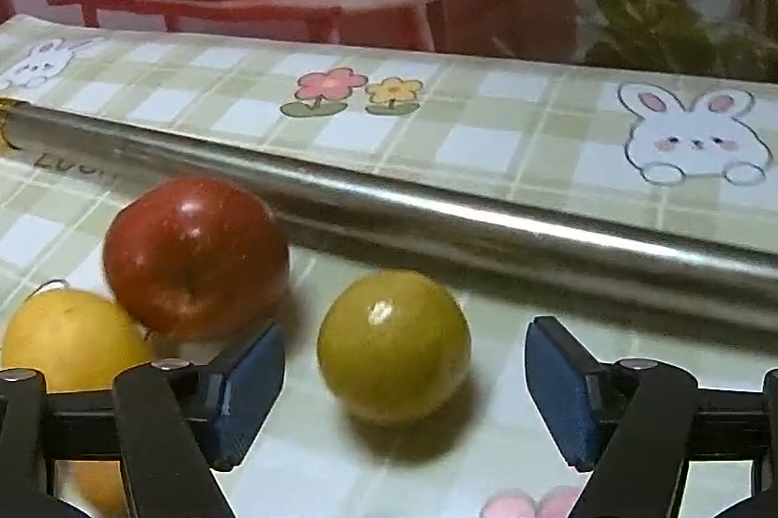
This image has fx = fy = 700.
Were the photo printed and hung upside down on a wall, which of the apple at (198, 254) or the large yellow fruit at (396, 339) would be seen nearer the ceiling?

The large yellow fruit.

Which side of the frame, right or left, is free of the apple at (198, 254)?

Right.

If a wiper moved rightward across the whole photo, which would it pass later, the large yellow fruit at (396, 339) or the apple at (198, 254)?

The large yellow fruit.

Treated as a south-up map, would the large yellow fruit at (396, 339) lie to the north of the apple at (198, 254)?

Yes.

